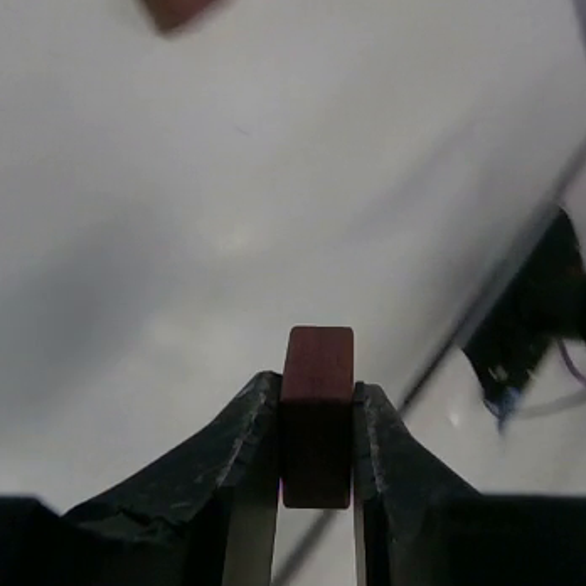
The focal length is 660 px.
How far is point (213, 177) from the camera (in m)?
0.381
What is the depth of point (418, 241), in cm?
52.2
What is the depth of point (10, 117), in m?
0.300
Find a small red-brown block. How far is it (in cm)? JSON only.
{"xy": [317, 394], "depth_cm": 12.7}
